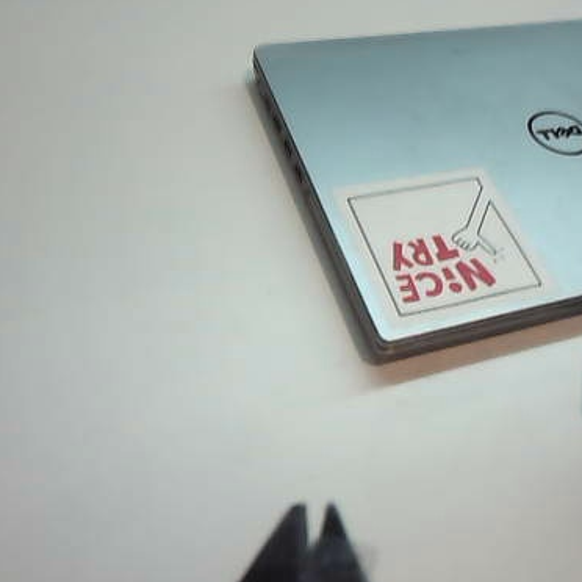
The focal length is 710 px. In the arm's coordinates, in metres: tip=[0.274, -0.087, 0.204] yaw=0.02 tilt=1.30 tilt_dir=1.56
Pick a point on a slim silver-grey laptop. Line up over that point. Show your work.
Slim silver-grey laptop: at (501, 179)
Where the gripper would land: below the image
Offset right in the image ≈ 0.089 m
Offset up in the image ≈ 0.267 m
Image right, in the arm's axes = (cos(yaw), sin(yaw)) = (cos(0.02), sin(0.02)) = (1.000, 0.020)
Image up, in the arm's axes = (-sin(yaw), cos(yaw)) = (-0.020, 1.000)
Move = offset right * image right + offset up * image up = 0.089 * (1.000, 0.020) + 0.267 * (-0.020, 1.000) = (0.084, 0.269) m
Goal = tip + move = (0.274, -0.087) + (0.084, 0.269) = (0.358, 0.182) m
Length of the move = sqrt(0.084^2 + 0.269^2) = 0.282 m
Lined up before moving (within 0.02 m)? 0.282 >= 0.02, so no
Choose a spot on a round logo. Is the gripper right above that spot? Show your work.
Round logo: at (564, 135)
Where the gripper would land: below the image
Offset right in the image ≈ 0.132 m
Offset up in the image ≈ 0.314 m
Image right, in the arm's axes = (cos(yaw), sin(yaw)) = (cos(0.02), sin(0.02)) = (1.000, 0.020)
Image up, in the arm's axes = (-sin(yaw), cos(yaw)) = (-0.020, 1.000)
Move = offset right * image right + offset up * image up = 0.132 * (1.000, 0.020) + 0.314 * (-0.020, 1.000) = (0.126, 0.317) m
Goal = tip + move = (0.274, -0.087) + (0.126, 0.317) = (0.400, 0.230) m
Length of the move = sqrt(0.126^2 + 0.317^2) = 0.341 m
Lined up (within 0.02 m)? 0.341 >= 0.02, so no
